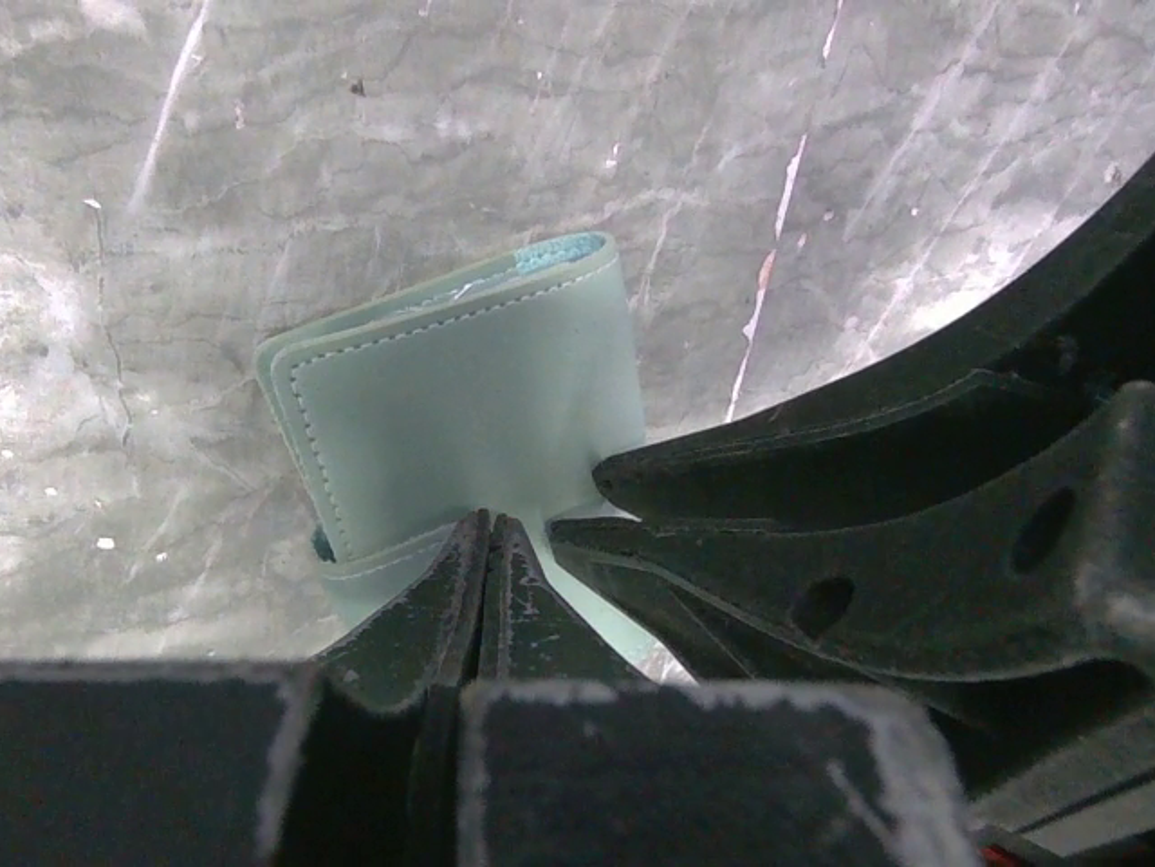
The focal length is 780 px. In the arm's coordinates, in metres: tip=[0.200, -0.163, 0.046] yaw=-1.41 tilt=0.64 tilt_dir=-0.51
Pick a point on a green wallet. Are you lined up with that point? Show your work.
Green wallet: pixel (453, 396)
Where the gripper would land, going straight down: (475, 504)
Gap right in the picture ~ -0.004 m
Gap up in the picture ~ 0.024 m
Picture right, in the arm's axes = (cos(yaw), sin(yaw)) = (cos(-1.41), sin(-1.41)) = (0.160, -0.987)
Picture up, in the arm's axes = (-sin(yaw), cos(yaw)) = (0.987, 0.160)
Move = gap right * picture right + gap up * picture up = -0.004 * (0.160, -0.987) + 0.024 * (0.987, 0.160) = (0.023, 0.008) m
Target = tip + move = (0.200, -0.163) + (0.023, 0.008) = (0.223, -0.155) m
Distance to move = sqrt(0.023**2 + 0.008**2) = 0.024 m
Lined up (within 0.02 m)? 0.024 >= 0.02, so no
